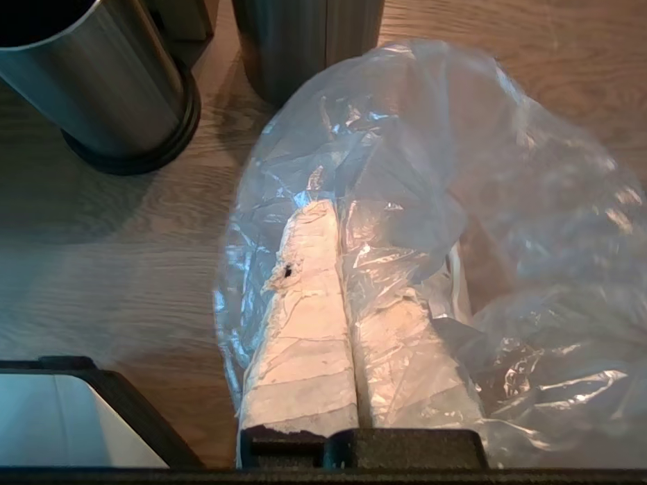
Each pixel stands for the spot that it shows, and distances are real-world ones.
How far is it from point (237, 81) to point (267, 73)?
11.6 centimetres

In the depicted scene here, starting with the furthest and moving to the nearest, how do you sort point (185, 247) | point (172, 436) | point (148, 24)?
point (185, 247) → point (148, 24) → point (172, 436)

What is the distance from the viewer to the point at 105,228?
27.30 inches

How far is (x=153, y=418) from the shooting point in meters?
0.441

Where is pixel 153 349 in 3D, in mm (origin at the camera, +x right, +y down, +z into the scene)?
(-257, 161, 654)

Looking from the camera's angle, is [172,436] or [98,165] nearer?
[172,436]

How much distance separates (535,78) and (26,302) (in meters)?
0.894

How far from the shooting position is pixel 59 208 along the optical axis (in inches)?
27.50

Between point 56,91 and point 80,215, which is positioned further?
point 80,215

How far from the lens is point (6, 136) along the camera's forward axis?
0.723 meters

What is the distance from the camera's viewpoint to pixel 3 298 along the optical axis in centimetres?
66.3

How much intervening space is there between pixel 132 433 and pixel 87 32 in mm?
402

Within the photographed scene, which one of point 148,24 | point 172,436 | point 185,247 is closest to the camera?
point 172,436

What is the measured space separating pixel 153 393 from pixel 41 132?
1.572 ft

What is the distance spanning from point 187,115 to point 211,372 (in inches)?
16.01

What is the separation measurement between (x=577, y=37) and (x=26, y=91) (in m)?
0.850

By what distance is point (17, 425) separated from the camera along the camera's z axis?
39.1cm

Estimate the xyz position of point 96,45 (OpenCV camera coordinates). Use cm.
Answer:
(-24.7, -21.3, 46.5)

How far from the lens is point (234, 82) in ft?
2.474

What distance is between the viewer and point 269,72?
2.158 ft

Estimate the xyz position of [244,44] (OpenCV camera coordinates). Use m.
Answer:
(-0.118, -0.291, 0.650)

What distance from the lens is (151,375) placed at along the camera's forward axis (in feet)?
2.120

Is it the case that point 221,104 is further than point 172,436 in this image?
Yes
